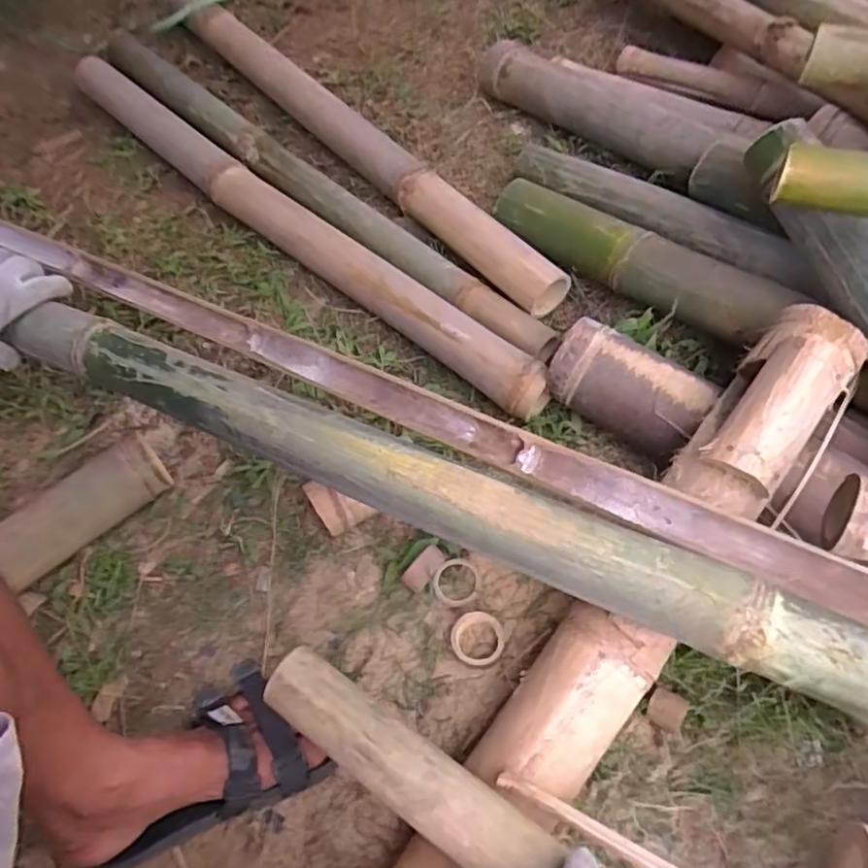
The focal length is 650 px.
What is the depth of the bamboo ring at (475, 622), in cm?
64.9
